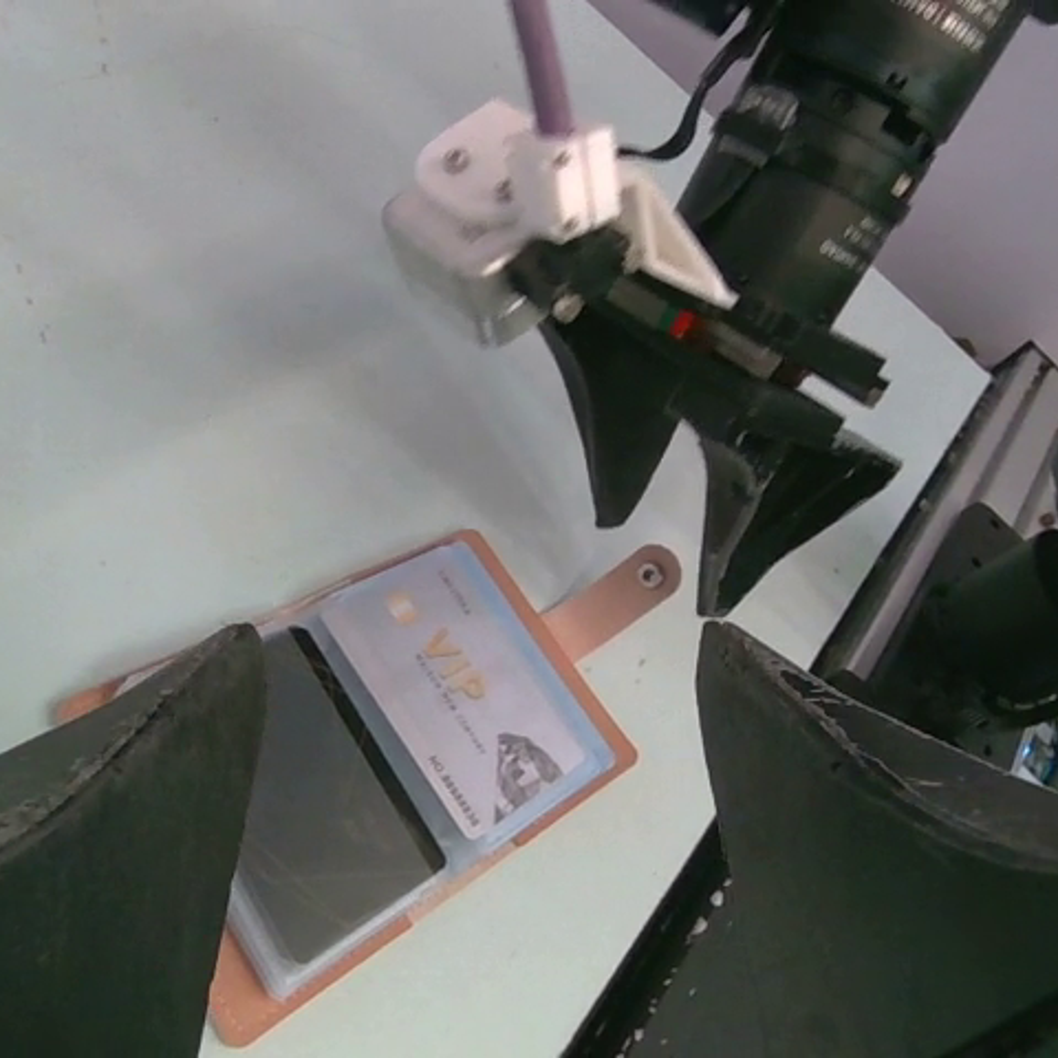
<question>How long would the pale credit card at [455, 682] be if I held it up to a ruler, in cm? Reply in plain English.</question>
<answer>About 8.8 centimeters.</answer>
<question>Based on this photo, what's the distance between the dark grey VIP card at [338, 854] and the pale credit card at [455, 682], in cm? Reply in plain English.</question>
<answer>6.8 centimeters or so.</answer>
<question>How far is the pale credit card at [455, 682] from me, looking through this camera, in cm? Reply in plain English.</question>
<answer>The camera is 31.0 centimeters from the pale credit card at [455, 682].</answer>
